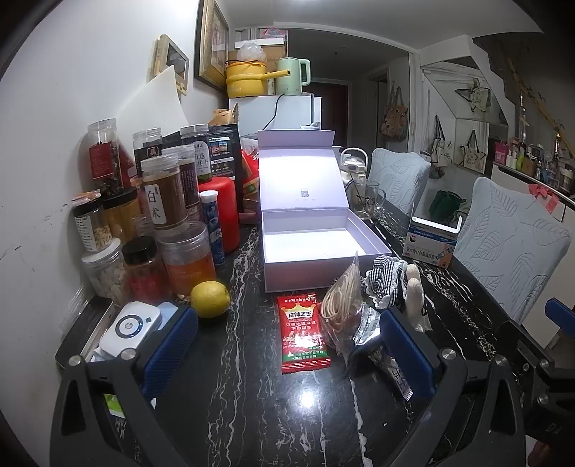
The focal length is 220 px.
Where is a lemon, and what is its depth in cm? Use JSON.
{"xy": [210, 299], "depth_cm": 28.2}
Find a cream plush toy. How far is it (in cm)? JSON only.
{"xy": [413, 291], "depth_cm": 22.2}
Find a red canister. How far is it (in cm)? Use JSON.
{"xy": [221, 212], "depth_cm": 41.7}
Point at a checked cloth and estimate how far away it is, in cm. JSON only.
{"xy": [383, 284], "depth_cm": 26.4}
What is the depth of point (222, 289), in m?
0.30
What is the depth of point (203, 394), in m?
0.20
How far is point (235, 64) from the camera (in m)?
0.86
